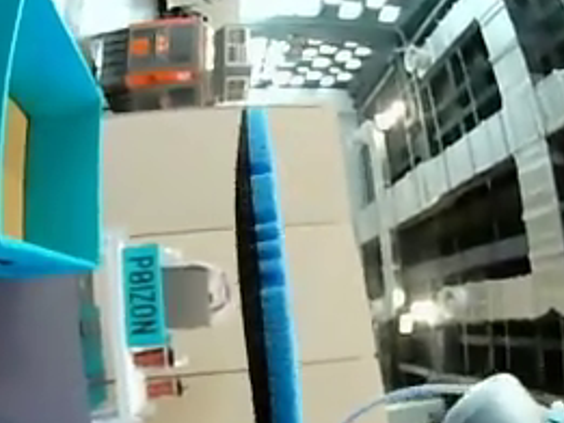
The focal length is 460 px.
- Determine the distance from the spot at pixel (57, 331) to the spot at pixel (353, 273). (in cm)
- 185.6cm
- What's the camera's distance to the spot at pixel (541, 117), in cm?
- 426.0cm
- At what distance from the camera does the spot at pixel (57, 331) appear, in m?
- 0.777m
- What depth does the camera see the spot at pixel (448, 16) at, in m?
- 5.803m
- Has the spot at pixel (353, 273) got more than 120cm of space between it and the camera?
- Yes
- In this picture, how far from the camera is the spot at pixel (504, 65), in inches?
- 188.2in
